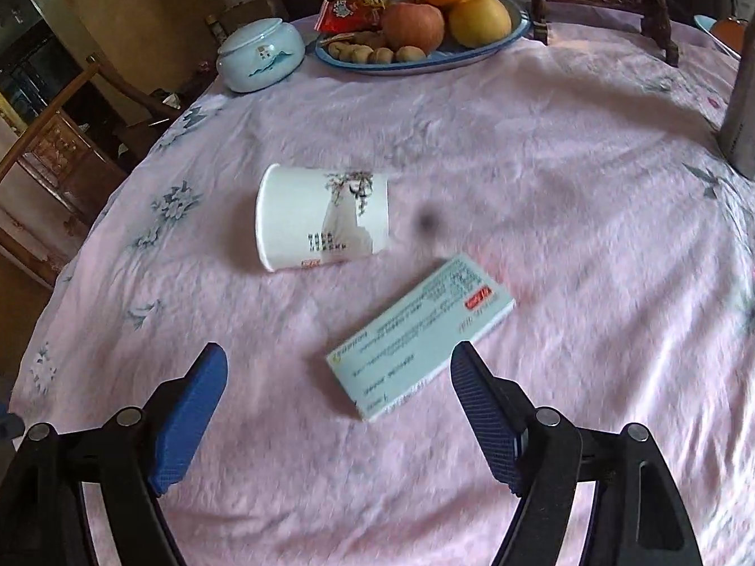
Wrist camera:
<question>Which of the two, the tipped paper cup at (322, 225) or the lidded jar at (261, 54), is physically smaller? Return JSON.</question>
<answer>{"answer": "tipped paper cup"}</answer>
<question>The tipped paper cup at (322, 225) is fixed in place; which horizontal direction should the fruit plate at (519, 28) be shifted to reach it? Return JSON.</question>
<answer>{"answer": "left"}</answer>
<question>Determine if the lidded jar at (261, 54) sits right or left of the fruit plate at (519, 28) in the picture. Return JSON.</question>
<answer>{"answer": "left"}</answer>
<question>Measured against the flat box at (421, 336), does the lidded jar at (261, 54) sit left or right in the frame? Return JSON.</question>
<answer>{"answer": "left"}</answer>
